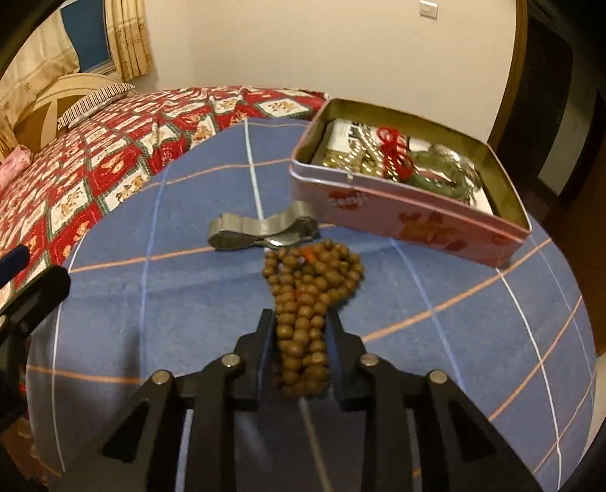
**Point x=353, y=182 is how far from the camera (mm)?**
136 mm

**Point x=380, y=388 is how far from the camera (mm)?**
61 mm

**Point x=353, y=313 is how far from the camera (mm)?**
129 mm

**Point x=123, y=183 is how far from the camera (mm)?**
222 mm

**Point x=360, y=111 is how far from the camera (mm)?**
219 mm

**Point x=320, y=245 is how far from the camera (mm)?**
129 mm

